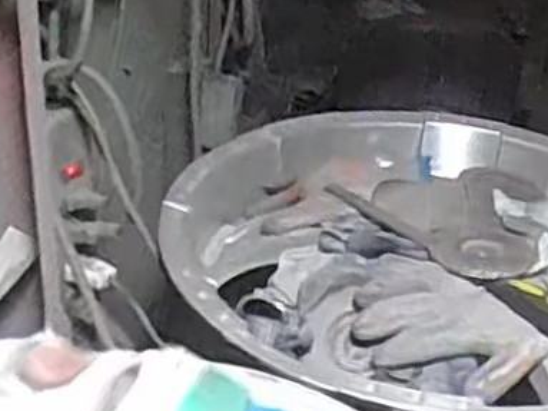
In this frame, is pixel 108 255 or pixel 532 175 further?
pixel 532 175

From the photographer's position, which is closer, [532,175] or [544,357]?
[544,357]

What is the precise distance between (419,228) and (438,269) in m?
0.097

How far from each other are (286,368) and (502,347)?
185 millimetres

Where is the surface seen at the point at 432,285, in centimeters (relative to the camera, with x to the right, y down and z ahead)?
(13.3, 6.8, 72.5)

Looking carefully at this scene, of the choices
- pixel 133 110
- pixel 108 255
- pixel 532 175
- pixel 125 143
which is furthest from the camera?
pixel 133 110

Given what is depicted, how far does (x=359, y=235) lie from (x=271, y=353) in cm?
20.0

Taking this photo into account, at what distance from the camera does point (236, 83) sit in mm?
1321

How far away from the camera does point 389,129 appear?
3.443ft

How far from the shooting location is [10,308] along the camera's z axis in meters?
0.668

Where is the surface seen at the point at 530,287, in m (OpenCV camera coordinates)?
(0.221, 0.071, 0.738)

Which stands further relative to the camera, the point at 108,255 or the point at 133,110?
the point at 133,110

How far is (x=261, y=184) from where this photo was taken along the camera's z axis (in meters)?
0.994

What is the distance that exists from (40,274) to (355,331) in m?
0.246

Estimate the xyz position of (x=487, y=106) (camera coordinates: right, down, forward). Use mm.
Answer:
(602, -279, 2410)

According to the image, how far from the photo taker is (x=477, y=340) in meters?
0.708

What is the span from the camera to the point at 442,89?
2.208 metres

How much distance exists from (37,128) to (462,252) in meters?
0.390

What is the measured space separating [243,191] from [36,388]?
2.396 feet

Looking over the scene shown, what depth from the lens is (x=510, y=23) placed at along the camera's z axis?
1.990 m

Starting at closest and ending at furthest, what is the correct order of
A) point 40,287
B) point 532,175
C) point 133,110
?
point 40,287 → point 532,175 → point 133,110

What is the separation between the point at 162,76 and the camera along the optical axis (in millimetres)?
1212

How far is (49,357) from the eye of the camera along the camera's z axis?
27.5 cm
